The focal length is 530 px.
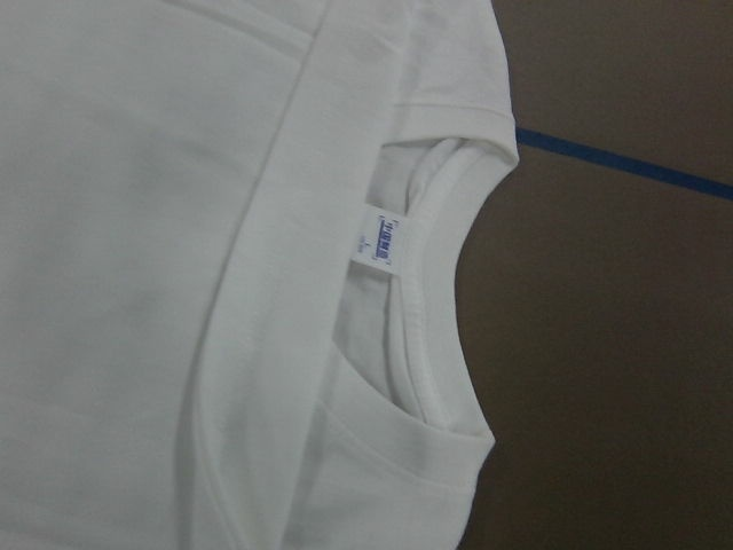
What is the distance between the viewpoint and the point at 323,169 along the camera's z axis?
0.250 m

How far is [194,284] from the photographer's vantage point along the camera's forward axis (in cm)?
21.8

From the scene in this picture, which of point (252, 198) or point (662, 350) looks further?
point (662, 350)

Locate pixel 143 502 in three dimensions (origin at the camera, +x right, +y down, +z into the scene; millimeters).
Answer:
(-81, 82, 190)

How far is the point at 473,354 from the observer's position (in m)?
0.242

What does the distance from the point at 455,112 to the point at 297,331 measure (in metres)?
0.143

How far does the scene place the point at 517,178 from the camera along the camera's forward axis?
28.0 centimetres

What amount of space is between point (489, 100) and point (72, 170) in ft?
0.673

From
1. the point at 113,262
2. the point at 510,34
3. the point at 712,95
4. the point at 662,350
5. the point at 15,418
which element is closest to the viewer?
the point at 15,418

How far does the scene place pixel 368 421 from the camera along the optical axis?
0.219 m

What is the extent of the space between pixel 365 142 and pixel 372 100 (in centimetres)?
2.6

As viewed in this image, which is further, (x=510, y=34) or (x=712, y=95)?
(x=712, y=95)

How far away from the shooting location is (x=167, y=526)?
0.190 m

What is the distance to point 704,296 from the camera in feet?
0.939

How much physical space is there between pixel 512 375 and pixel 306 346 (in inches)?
3.79

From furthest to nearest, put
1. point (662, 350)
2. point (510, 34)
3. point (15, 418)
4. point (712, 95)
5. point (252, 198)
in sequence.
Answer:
1. point (712, 95)
2. point (510, 34)
3. point (662, 350)
4. point (252, 198)
5. point (15, 418)

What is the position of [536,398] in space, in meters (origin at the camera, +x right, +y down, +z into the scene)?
(0.077, 0.057, 0.243)

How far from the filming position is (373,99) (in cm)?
26.9

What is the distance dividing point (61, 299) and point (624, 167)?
29.1 cm

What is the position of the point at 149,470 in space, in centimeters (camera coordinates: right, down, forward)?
(-8.0, 7.2, 19.4)

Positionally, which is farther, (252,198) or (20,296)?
(252,198)

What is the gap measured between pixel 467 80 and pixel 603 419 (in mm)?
186

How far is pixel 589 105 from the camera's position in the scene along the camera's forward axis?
31.1 cm
